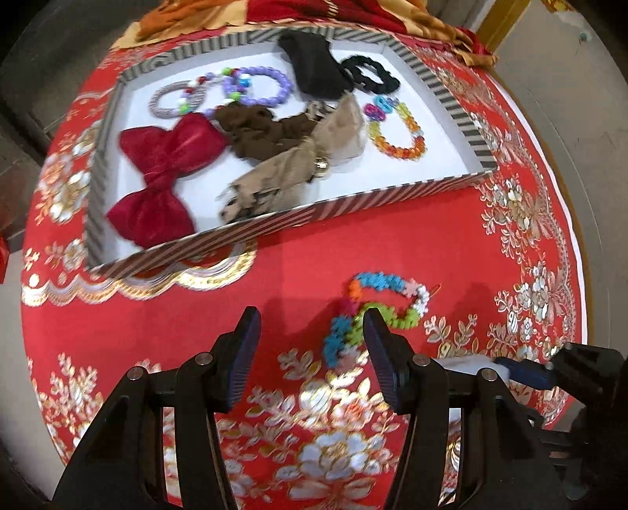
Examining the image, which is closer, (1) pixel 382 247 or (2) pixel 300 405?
(2) pixel 300 405

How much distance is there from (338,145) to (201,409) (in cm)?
16.0

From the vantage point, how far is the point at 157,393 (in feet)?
0.205

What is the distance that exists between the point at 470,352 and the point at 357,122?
0.200 m

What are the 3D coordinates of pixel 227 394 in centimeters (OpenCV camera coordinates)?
(-2.7, 4.5, 6.6)

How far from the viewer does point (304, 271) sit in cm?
15.3

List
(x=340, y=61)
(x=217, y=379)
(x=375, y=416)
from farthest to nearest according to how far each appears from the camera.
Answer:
(x=340, y=61), (x=375, y=416), (x=217, y=379)

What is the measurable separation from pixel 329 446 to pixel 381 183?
0.641 feet

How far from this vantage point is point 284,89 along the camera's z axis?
0.594 feet

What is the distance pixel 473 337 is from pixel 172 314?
0.226 metres

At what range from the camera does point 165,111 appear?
0.163m

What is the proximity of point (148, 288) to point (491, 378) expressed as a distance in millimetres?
192

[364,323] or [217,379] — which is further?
[364,323]

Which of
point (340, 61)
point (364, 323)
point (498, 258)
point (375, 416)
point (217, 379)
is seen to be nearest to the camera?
point (217, 379)

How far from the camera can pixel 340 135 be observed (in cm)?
14.8

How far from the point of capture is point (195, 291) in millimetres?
141

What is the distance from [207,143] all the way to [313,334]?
149 mm

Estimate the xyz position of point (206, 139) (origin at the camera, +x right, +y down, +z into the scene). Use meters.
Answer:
(-0.075, -0.084, 0.147)

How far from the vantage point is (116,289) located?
132 mm

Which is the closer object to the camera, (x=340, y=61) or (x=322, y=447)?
(x=322, y=447)

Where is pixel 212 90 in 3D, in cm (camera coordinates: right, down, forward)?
(-9.5, -16.0, 17.8)

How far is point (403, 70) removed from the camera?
21.6cm

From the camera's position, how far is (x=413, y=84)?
214 millimetres
